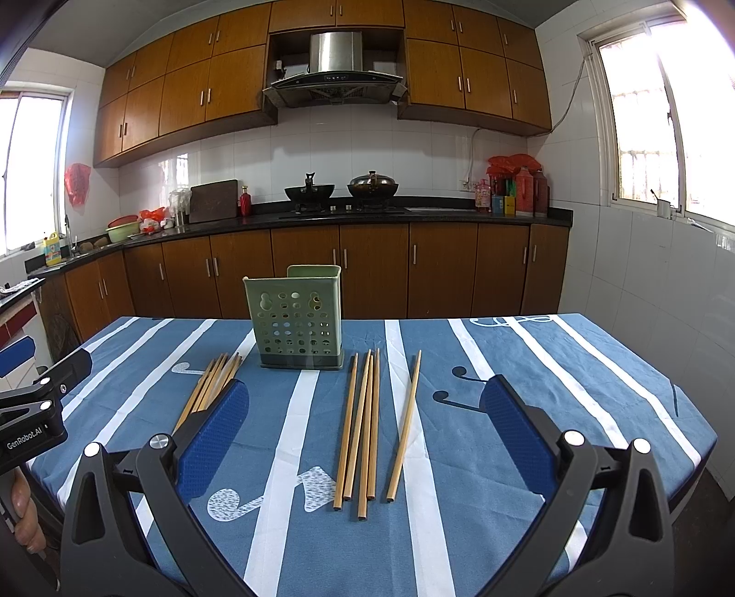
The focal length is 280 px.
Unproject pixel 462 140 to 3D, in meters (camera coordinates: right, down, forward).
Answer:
(0.737, -1.214, 1.856)

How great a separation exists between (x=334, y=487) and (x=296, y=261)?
1408 mm

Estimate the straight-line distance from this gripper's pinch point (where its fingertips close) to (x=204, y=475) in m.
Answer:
0.085

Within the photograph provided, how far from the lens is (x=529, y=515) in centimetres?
16.6

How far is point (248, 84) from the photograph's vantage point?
1.297 m

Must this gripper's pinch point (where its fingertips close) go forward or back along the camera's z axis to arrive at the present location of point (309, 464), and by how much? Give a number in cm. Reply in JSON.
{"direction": "forward", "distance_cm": 11.7}

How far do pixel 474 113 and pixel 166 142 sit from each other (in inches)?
87.90

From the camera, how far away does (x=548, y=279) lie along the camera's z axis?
5.459ft

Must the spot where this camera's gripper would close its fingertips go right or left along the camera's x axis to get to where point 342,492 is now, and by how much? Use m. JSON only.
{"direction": "left", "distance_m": 0.023}

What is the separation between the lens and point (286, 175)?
187.2cm

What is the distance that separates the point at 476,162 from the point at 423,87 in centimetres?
76.4

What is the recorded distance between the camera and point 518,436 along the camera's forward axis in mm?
78

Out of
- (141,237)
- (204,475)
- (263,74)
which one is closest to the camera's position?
(204,475)

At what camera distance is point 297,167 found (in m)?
1.861

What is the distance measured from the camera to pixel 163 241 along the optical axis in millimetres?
1407

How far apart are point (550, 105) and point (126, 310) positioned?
3407 mm

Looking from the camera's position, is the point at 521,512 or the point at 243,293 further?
the point at 243,293

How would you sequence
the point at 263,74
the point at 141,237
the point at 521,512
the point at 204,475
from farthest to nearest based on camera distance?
the point at 141,237 > the point at 263,74 > the point at 521,512 > the point at 204,475

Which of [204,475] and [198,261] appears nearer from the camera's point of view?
[204,475]

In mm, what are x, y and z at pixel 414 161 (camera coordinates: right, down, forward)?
(345, -1004, 1900)

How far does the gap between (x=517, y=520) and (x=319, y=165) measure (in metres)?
2.110

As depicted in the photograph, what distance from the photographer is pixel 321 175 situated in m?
1.892

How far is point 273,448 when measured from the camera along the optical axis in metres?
0.263

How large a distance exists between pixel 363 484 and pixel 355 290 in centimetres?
140.8

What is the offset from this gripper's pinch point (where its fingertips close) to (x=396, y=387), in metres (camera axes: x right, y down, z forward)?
(0.039, 0.085, 0.242)

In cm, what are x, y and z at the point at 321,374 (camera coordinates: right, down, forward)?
(-6.6, 11.1, 40.0)

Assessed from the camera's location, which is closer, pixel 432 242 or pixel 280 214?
pixel 432 242
